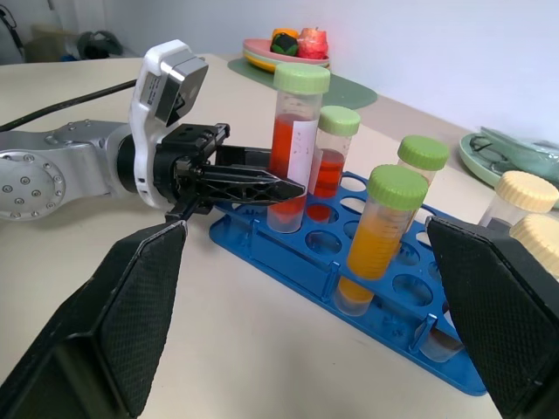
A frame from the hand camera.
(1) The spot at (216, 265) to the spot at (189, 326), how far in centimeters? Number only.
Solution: 6.2
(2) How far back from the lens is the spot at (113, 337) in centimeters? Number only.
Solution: 6.0
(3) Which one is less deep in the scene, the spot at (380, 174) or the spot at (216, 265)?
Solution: spot at (380, 174)
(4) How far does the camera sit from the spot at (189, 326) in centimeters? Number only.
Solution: 24.9
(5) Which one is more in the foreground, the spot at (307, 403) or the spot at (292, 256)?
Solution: spot at (307, 403)
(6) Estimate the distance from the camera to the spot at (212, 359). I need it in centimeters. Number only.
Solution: 23.1
